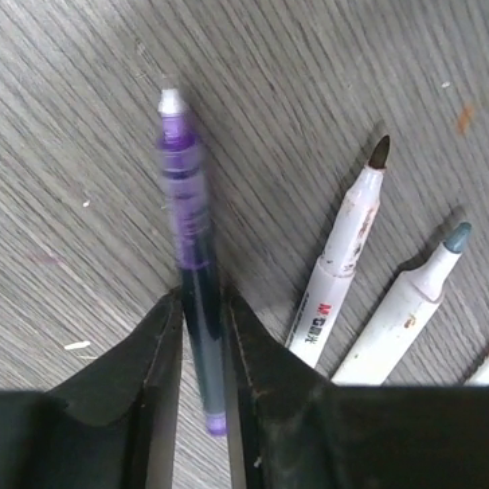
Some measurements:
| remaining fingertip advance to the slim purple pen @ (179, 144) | 0.006 metres |
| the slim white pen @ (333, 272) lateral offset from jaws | 0.033 metres to the right |
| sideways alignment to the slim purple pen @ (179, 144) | 0.004 metres to the left |
